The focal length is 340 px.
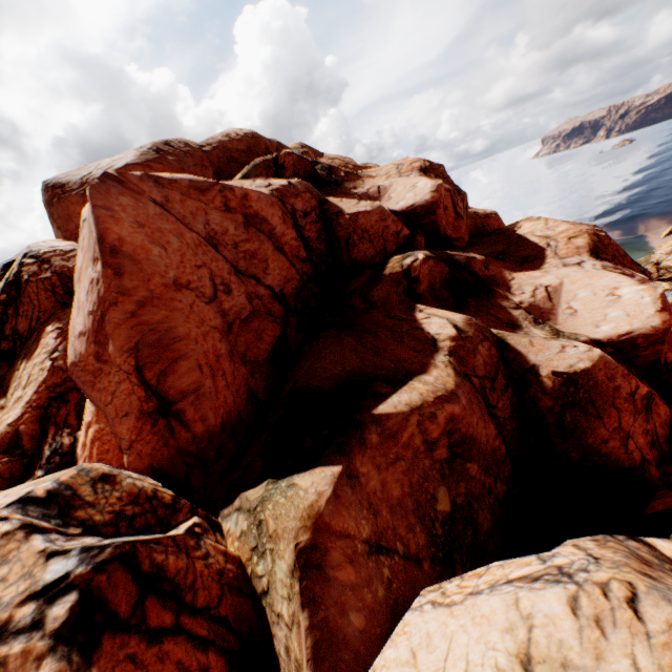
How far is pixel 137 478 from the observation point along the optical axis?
9.12m

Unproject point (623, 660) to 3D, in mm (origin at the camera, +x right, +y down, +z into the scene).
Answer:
(3274, 3704, 3830)

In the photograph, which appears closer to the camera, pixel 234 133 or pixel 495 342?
pixel 495 342

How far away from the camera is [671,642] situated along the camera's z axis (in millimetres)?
3807

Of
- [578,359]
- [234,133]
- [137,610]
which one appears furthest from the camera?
[234,133]

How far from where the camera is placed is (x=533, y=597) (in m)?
4.80

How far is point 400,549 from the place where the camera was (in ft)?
27.8

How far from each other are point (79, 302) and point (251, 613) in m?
12.5

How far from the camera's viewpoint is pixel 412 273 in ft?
65.0

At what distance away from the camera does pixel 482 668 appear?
4469 mm

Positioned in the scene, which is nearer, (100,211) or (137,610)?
(137,610)

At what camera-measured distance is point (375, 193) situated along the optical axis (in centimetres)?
2820

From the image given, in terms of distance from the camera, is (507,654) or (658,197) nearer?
(507,654)

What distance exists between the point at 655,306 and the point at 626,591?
1881cm

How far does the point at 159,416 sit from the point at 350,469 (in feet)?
23.0

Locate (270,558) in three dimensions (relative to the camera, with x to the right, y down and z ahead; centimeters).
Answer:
(-148, 502, 760)

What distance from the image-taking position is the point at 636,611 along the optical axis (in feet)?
13.5

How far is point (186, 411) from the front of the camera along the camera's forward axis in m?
11.3

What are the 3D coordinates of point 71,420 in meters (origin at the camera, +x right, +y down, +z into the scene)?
(-14.12, 4.52, 17.97)

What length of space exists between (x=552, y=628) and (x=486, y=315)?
16.9 meters

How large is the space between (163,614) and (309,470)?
13.1 feet

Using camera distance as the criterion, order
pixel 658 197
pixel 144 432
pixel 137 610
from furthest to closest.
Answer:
pixel 658 197, pixel 144 432, pixel 137 610

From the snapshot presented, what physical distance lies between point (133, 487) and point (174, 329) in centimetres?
573
